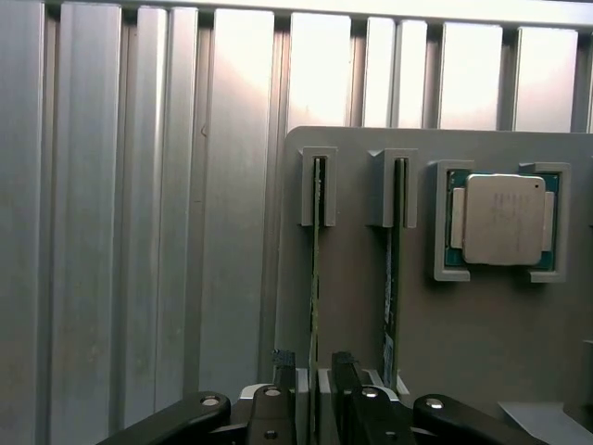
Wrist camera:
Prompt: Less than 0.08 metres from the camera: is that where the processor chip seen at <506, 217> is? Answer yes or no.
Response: no

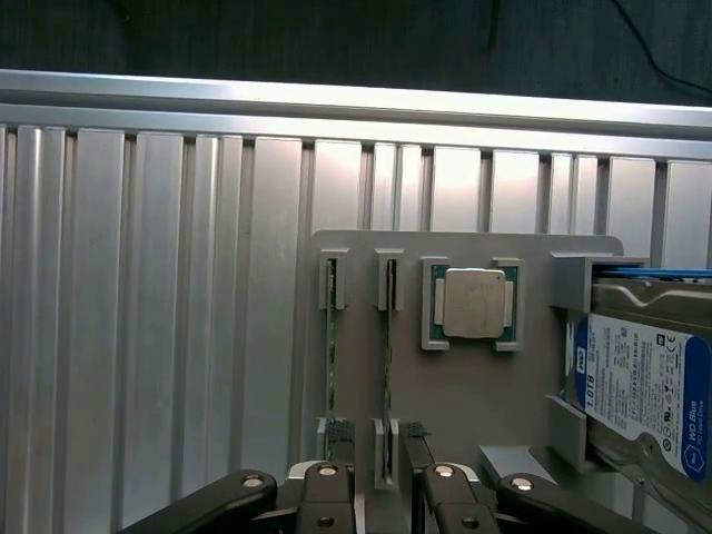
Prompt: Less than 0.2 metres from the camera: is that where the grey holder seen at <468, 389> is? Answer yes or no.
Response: no

